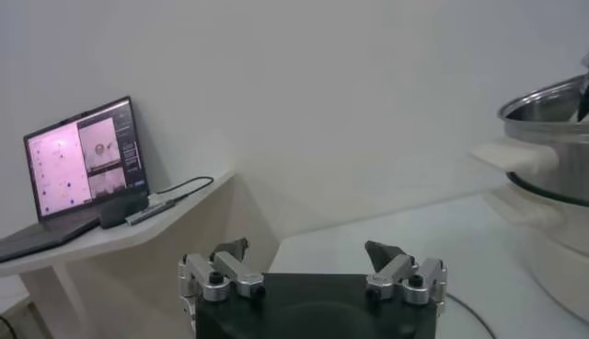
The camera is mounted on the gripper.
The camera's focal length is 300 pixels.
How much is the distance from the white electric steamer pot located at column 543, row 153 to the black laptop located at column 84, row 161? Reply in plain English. That's roughly 96.4 cm.
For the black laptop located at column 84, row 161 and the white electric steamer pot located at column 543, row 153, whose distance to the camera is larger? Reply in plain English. The black laptop is deeper.
